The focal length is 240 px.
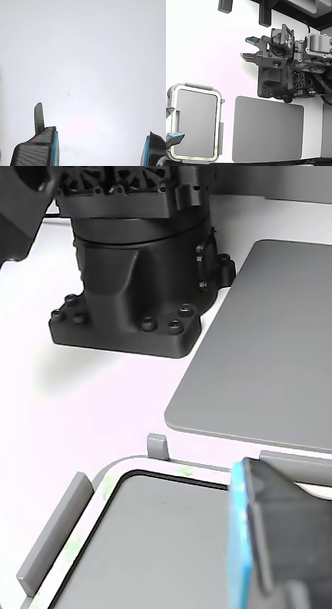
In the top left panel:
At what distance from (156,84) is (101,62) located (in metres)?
0.084

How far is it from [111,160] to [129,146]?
2.8cm

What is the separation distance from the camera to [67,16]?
37.3 centimetres

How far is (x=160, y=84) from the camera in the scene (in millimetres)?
316

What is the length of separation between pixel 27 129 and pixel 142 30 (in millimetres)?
229

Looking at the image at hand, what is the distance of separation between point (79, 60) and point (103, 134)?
11.1cm

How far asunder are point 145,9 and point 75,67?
168 mm

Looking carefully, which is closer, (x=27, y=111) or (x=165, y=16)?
(x=27, y=111)

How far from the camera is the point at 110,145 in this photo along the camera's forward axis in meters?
0.280

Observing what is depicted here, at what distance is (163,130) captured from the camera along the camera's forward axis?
28.6cm

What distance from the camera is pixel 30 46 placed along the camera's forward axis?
1.138 ft

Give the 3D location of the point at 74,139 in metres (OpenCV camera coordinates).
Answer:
(-0.010, 0.069, 0.283)

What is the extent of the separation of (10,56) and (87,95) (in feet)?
0.427

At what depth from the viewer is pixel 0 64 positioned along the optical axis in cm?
33.4

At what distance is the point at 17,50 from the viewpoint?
0.345m

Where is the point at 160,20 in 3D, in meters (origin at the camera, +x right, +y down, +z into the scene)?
(0.132, -0.108, 0.372)

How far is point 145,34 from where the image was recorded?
357mm

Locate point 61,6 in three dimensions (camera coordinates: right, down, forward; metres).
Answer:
(-0.036, -0.131, 0.385)

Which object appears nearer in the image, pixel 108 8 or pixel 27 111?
pixel 27 111

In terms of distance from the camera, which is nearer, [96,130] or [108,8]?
[96,130]

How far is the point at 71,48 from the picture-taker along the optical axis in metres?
0.345
